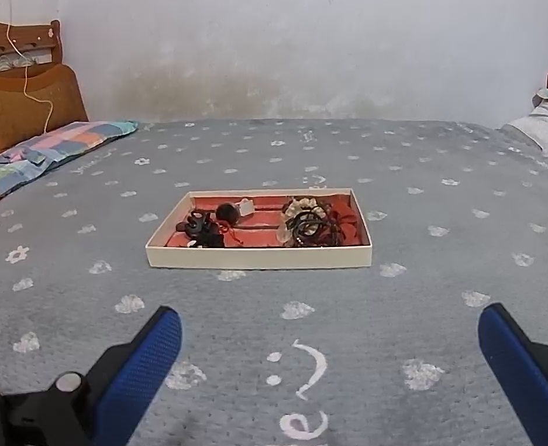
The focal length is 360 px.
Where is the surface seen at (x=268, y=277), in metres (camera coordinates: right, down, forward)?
(-0.008, 0.074, 0.485)

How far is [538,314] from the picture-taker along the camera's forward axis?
0.341m

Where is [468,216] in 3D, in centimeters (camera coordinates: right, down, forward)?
(37.2, -0.8, 62.2)

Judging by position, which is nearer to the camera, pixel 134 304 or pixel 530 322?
pixel 530 322

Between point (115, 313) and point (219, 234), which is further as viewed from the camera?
point (219, 234)

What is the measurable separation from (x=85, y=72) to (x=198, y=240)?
163.7 centimetres

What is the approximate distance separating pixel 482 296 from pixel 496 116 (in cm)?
160.4

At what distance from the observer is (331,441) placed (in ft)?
0.808

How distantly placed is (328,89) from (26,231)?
1408mm

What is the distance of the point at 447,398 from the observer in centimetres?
26.7

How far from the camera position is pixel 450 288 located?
0.422 m

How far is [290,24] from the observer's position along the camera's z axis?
149.3 centimetres

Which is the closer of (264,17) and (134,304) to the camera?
(134,304)

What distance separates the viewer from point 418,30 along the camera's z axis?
1.438m

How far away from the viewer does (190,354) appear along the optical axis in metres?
0.351

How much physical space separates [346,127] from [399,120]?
0.327 m

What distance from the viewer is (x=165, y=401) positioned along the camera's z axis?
0.290 m

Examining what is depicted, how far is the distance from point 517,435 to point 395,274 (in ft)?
0.921

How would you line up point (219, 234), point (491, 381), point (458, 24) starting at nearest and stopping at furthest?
point (491, 381)
point (219, 234)
point (458, 24)

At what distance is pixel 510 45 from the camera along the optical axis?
1.391 meters

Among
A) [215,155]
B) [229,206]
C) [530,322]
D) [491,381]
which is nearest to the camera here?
[491,381]

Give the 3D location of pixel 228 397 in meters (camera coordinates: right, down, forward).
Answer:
(-0.045, 0.155, 0.296)

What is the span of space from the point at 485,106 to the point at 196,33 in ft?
4.915
